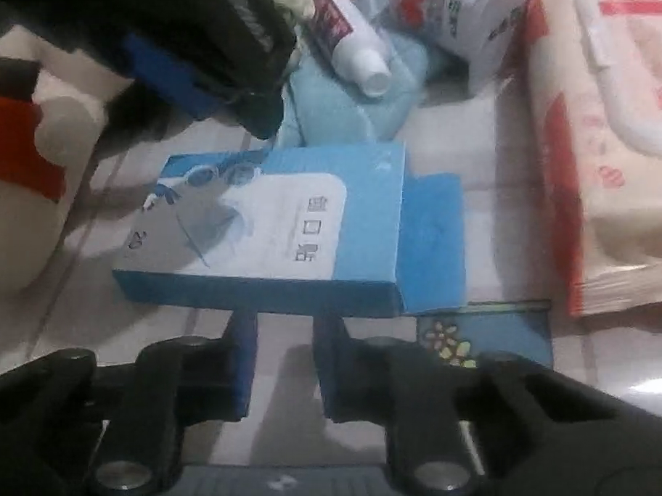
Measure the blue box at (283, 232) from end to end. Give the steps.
Physical size ≈ 13.9 cm
Edges: (130, 236), (463, 228)
Size in the image = √((463 − 130)² + (236 − 228)²) = 333 px
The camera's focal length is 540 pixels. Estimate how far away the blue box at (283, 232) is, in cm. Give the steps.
Distance = focal length × physical size / size in the image = 540 × 13.9 / 333 = 22.5 cm
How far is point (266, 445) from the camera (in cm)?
17.6
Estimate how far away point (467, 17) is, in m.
0.248
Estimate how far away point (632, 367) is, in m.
0.151
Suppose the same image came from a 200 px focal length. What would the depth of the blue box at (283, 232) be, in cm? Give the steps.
Distance = focal length × physical size / size in the image = 200 × 13.9 / 333 = 8.3 cm
